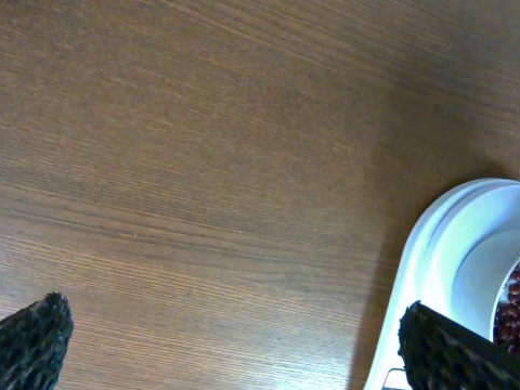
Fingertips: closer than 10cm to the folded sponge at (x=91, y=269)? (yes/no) I don't see the folded sponge anywhere in the frame.
Give a pixel on a scale, and its distance along the optical axis in cm. (x=427, y=270), 25cm
